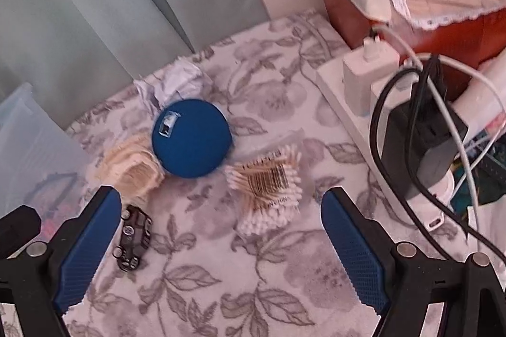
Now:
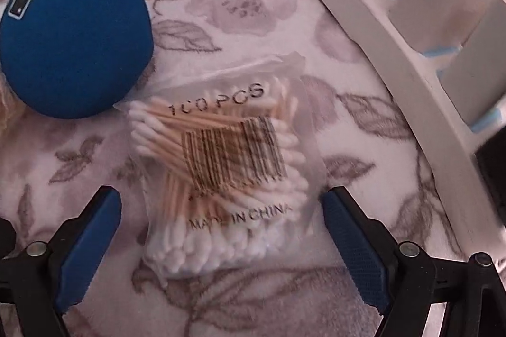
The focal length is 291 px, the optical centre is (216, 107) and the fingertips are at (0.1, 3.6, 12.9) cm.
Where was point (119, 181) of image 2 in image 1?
[222, 203]
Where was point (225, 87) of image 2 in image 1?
[266, 153]
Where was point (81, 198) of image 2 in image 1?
[204, 216]
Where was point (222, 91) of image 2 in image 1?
[264, 155]
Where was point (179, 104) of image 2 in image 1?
[246, 164]
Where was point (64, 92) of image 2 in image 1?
[193, 165]
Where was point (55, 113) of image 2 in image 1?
[188, 176]
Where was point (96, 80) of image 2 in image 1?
[207, 158]
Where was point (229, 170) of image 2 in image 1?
[267, 188]
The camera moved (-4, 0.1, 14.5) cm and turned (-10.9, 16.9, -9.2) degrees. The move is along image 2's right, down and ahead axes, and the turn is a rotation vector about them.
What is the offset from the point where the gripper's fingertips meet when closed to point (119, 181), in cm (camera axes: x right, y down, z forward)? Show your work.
Match in image 1: (222, 203)
Lens distortion: too large to triangulate
Depth by eye ≈ 12.8 cm
Right of the camera ≈ -4.5 cm
Down from the camera ≈ 3.5 cm
From the fingertips = (right, down, depth) - fingertips = (-4.5, 3.5, 12.8) - (0.1, 3.6, 12.9) = (-4.6, -0.1, -0.1) cm
Would closing now pinch that exact spot? maybe
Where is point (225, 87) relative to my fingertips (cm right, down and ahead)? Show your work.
Match in image 1: (266, 153)
Lens distortion: small
With the camera's turn undone = (266, 153) rotated by (10.9, -16.9, 9.2) degrees = (176, 97)
Parallax in x = 176 - 225 = -49 px
Pixels from centre = 176 - 216 = -40 px
Depth = (focal length * move right - pixels from centre * move ahead) / parallax = (291 * (-4) - (-40) * 14.5) / (-49) = (-1164 - (-580)) / (-49) = -584 / (-49) = 11.9 cm
Right of the camera = (x - centre x) * depth / focal length = (225 - 216) * 11.9 / 291 = 0.4 cm
Down from the camera = (y - centre y) * depth / focal length = (87 - 107) * 11.9 / 291 = -0.8 cm
From the fingertips = (right, down, depth) - fingertips = (0.4, -0.8, 11.9) - (0.1, 3.6, 12.9) = (0.3, -4.4, -1.0) cm
Would closing now pinch that exact spot? no
